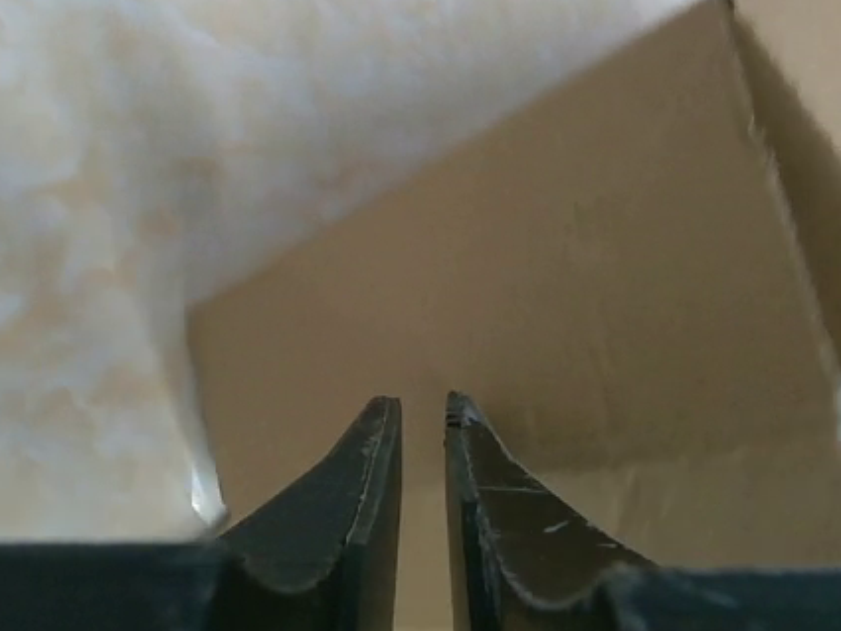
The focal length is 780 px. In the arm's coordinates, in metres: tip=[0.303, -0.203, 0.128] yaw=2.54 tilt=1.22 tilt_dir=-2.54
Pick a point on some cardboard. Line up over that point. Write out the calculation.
Cardboard: at (747, 210)
Spot straight below the gripper: (159, 434)
Error right in the picture ≈ 0.003 m
Error up in the picture ≈ 0.026 m
Picture right, in the arm's axes = (cos(yaw), sin(yaw)) = (cos(2.54), sin(2.54)) = (-0.824, 0.566)
Picture up, in the arm's axes = (-sin(yaw), cos(yaw)) = (-0.566, -0.824)
Move = error right × picture right + error up × picture up = 0.003 × (-0.824, 0.566) + 0.026 × (-0.566, -0.824) = (-0.017, -0.020) m
New position = tip + move = (0.303, -0.203) + (-0.017, -0.020) = (0.286, -0.223) m
Length of the move = √((-0.017)² + (-0.020)²) = 0.026 m
Lined up already (within 0.02 m)? 0.026 ≥ 0.02, so no
